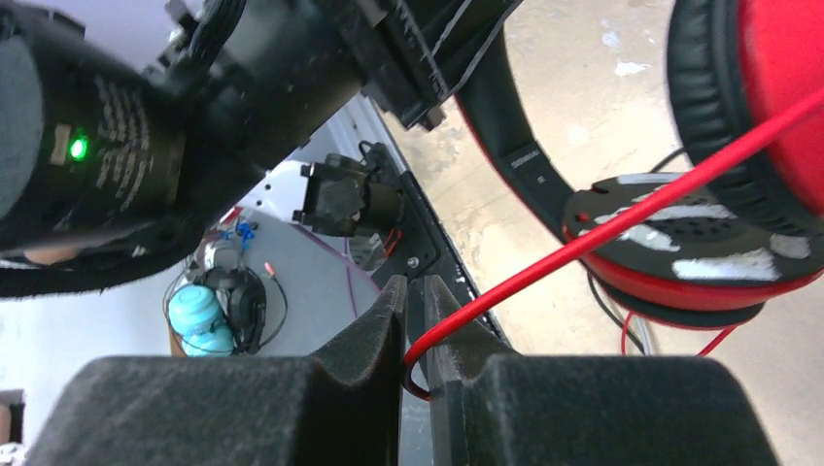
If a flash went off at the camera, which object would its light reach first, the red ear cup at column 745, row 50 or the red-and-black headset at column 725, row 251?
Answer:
The red ear cup.
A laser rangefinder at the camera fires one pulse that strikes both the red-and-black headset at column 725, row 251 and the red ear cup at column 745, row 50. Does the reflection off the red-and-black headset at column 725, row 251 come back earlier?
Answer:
No.
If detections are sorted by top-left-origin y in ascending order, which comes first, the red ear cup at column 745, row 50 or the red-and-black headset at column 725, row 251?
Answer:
The red ear cup.
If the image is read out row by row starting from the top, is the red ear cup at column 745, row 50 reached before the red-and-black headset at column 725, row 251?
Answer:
Yes.
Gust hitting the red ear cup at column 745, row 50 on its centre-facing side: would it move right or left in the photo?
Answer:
Right.
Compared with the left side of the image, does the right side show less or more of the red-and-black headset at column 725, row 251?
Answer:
More.
